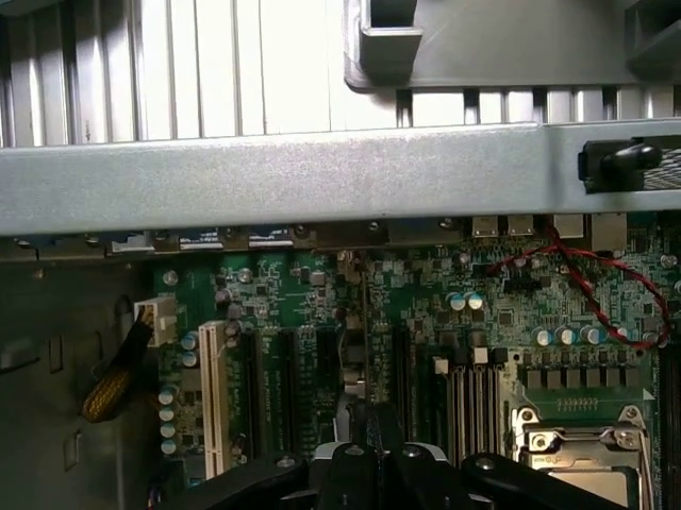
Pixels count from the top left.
<question>The spot at column 49, row 36 vs the spot at column 105, row 184: is the first one farther from the camera? (yes/no)</question>
<answer>yes</answer>
<question>Can you tell how far the spot at column 626, row 425 is from the camera? Tell me briefly.</question>
<answer>About 223 mm.</answer>
<question>How much distance separates the camera from the spot at column 383, row 252? Tell me briefly.</question>
<answer>I'd say 229 mm.</answer>
<question>Work out how far the spot at column 668, row 384 is from the spot at column 105, row 184. Tell me briefly.</question>
<answer>Straight line: 276 mm.</answer>
<question>Along the viewing direction, how far away is the spot at column 192, row 453? Tell me briefly.</question>
<answer>It's roughly 233 mm from the lens.</answer>
<question>What's the length of the vector from the spot at column 626, row 425 to the spot at column 383, row 252? Tell me briefly.</question>
<answer>It's about 160 mm.</answer>
